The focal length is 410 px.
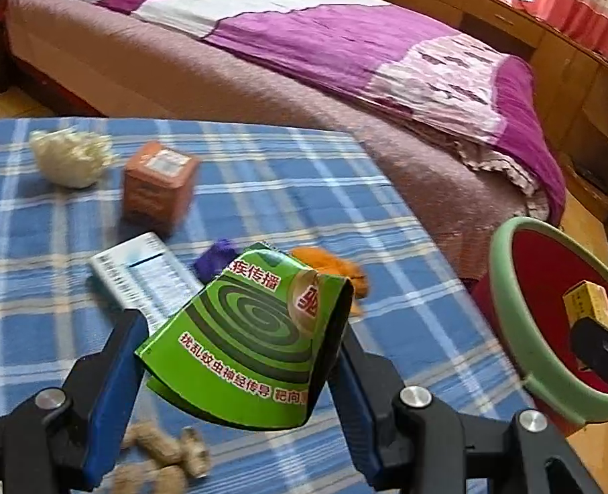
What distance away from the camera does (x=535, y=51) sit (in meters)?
2.363

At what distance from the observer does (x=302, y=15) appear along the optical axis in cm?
122.2

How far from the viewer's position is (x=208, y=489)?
0.182 meters

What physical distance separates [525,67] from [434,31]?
1.875ft

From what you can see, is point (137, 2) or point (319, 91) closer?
point (319, 91)

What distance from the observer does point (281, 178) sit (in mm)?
396

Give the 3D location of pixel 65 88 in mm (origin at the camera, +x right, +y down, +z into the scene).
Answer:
(-794, -532, 1145)

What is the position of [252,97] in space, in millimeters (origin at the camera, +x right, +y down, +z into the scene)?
(-105, -320, 837)

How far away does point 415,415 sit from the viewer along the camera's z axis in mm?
76

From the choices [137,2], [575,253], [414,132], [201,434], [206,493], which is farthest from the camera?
[137,2]

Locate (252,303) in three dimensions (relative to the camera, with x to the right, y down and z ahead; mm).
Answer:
(-14, 16, 113)

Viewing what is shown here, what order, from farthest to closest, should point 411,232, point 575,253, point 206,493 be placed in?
point 575,253 → point 411,232 → point 206,493

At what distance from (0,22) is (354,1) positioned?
1.584 meters

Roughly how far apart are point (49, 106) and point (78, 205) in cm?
132.2

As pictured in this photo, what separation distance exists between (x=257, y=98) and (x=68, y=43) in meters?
0.723

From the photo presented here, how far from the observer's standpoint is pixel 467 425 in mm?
78

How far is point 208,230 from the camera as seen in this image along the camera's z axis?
316 mm

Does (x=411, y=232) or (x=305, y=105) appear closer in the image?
(x=411, y=232)

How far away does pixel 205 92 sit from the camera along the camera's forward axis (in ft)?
2.868

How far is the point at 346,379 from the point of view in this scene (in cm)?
9.3

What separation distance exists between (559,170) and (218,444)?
2.748ft

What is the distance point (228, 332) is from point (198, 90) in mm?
890

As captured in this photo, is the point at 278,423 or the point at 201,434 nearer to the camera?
the point at 278,423
